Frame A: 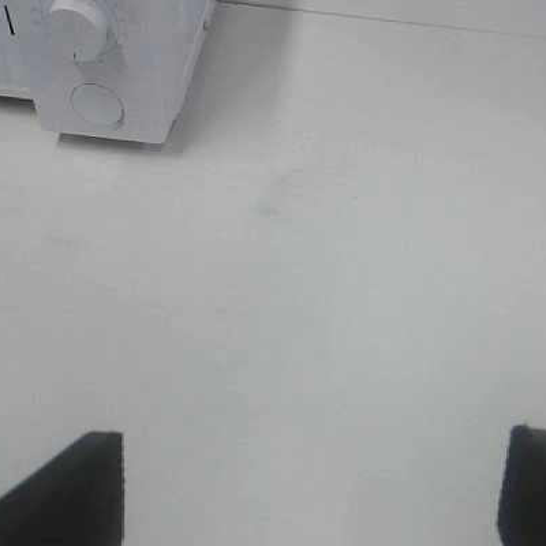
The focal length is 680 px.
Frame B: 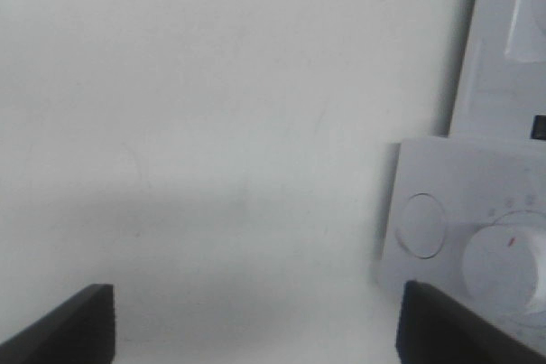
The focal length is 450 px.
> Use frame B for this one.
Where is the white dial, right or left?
Right
